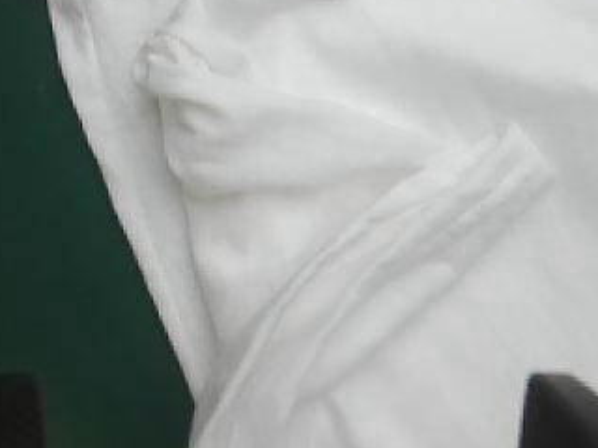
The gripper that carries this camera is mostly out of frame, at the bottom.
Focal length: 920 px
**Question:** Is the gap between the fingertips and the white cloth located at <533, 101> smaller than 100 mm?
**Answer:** no

